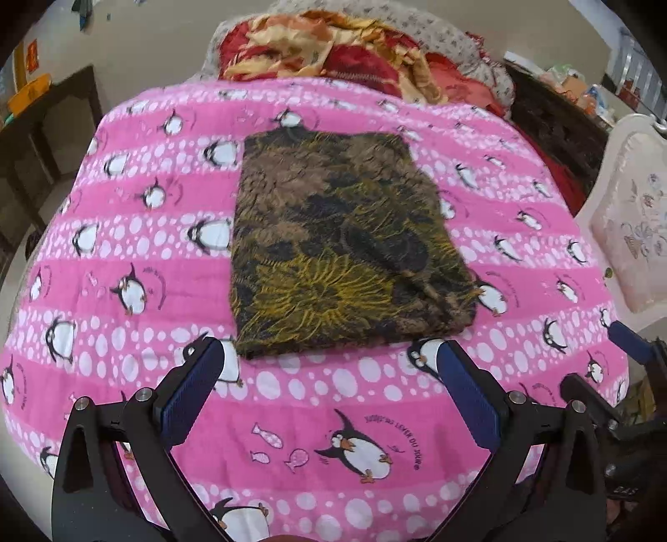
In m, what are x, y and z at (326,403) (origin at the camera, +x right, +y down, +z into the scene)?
(-0.002, 0.097, 0.173)

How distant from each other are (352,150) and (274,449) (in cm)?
33.1

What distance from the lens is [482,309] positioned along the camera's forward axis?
230 millimetres

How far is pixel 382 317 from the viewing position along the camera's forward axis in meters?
0.192

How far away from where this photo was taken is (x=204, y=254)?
23.4 cm

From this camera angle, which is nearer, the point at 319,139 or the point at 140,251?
the point at 140,251

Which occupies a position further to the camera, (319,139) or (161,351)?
(319,139)

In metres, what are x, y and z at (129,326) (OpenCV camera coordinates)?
(-0.185, 0.050, 0.180)

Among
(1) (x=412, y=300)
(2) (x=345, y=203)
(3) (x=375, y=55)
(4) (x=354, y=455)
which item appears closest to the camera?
(4) (x=354, y=455)

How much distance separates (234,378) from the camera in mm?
177

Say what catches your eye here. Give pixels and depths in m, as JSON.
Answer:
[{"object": "pink penguin-print bed cover", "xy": [125, 233], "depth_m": 0.227}, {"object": "folded dark brown-and-yellow floral cloth", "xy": [342, 246], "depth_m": 0.217}]

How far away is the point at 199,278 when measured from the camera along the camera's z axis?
22.0cm

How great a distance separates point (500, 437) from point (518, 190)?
460 millimetres

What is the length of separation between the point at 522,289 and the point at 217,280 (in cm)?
34.4

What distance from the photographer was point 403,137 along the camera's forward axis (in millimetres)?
330

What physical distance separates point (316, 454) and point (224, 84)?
57.5cm

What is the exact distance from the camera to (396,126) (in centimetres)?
35.5

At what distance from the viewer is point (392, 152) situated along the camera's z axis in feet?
1.029
